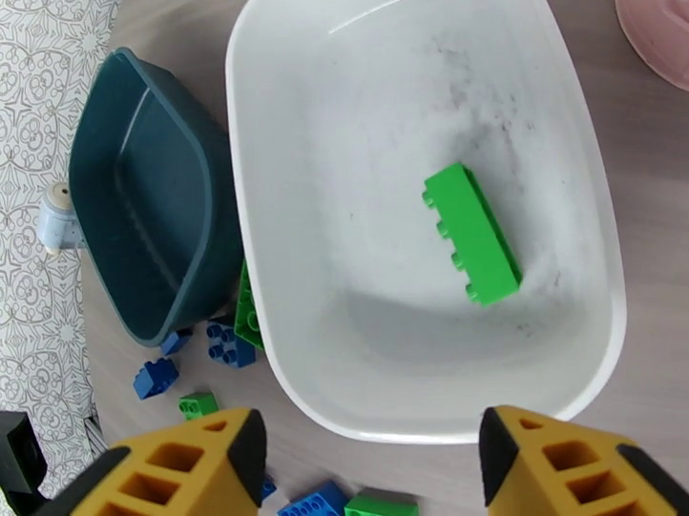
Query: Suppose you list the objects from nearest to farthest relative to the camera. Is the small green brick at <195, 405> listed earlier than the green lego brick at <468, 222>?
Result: no
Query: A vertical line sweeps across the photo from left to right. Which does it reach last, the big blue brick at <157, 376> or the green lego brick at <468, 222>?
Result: the green lego brick
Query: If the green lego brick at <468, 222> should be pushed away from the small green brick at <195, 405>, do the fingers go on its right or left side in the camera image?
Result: left
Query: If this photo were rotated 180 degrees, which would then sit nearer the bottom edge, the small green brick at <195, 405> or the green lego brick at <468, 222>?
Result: the green lego brick
